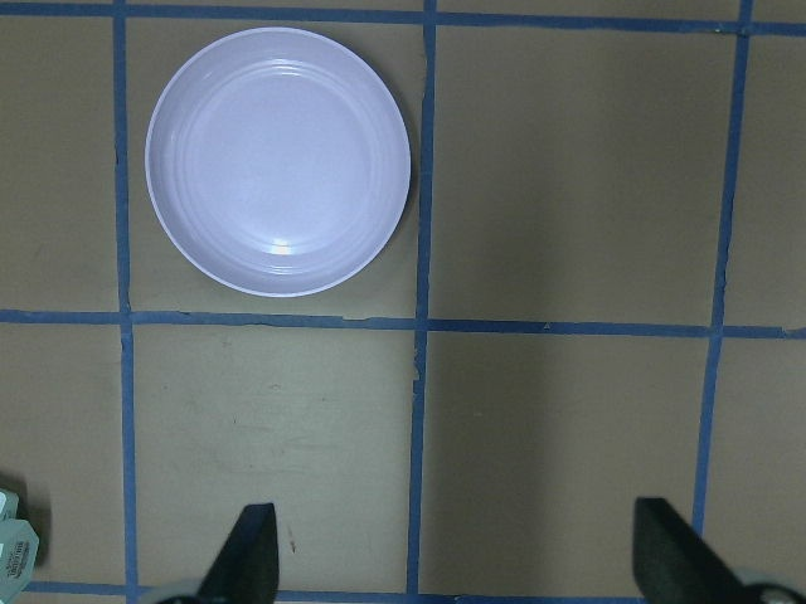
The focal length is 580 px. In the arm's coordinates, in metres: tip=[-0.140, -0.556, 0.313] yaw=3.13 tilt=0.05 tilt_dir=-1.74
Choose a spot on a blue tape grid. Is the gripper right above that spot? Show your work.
Blue tape grid: at (426, 326)
Where the gripper would land: (421, 349)
Offset right in the image ≈ 0.004 m
Offset up in the image ≈ 0.019 m
Image right, in the arm's axes = (cos(yaw), sin(yaw)) = (cos(3.13), sin(3.13)) = (-1.000, 0.012)
Image up, in the arm's axes = (-sin(yaw), cos(yaw)) = (-0.012, -1.000)
Move = offset right · image right + offset up · image up = 0.004 · (-1.000, 0.012) + 0.019 · (-0.012, -1.000) = (-0.004, -0.019) m
New position = tip + move = (-0.140, -0.556) + (-0.004, -0.019) = (-0.144, -0.575) m
Distance to move = √((-0.004)² + (-0.019)²) = 0.019 m
Lined up (within 0.02 m)? 0.019 < 0.02, so yes
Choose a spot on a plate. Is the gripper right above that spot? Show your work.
Plate: at (278, 157)
Where the gripper would land: (421, 349)
Offset right in the image ≈ -0.110 m
Offset up in the image ≈ 0.158 m
Image right, in the arm's axes = (cos(yaw), sin(yaw)) = (cos(3.13), sin(3.13)) = (-1.000, 0.012)
Image up, in the arm's axes = (-sin(yaw), cos(yaw)) = (-0.012, -1.000)
Move = offset right · image right + offset up · image up = -0.110 · (-1.000, 0.012) + 0.158 · (-0.012, -1.000) = (0.108, -0.159) m
New position = tip + move = (-0.140, -0.556) + (0.108, -0.159) = (-0.032, -0.715) m
Distance to move = √(0.108² + (-0.159)²) = 0.192 m
Lined up (within 0.02 m)? 0.192 ≥ 0.02, so no
